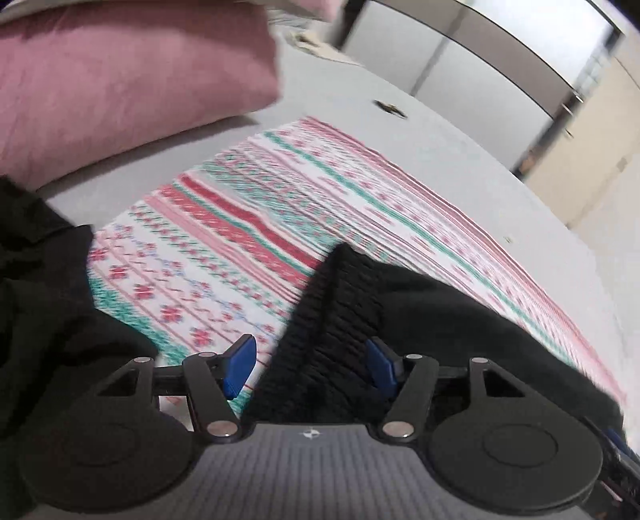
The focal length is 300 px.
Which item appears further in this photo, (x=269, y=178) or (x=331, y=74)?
(x=331, y=74)

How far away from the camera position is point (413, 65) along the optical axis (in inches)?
56.74

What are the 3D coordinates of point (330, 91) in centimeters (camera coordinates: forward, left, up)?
(64.8, -3.6, 46.9)

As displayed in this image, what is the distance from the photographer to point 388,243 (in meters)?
0.338

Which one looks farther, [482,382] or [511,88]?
[511,88]

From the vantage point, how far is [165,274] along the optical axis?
0.704 ft

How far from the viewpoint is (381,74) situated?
1560 mm

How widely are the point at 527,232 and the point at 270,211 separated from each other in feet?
2.032

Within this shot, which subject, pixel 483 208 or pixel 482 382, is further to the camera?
pixel 483 208

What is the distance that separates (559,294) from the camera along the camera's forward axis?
1.523 ft

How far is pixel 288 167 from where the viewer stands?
1.185ft

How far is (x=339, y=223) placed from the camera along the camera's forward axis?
327 mm

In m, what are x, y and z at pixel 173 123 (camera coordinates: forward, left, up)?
(0.247, 0.144, 0.154)

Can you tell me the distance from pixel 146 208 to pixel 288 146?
226 mm

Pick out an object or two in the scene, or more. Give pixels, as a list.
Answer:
- black pants (420, 296)

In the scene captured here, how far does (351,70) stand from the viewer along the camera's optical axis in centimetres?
95.9

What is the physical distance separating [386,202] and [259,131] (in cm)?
20.9

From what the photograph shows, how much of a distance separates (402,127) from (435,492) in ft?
2.533
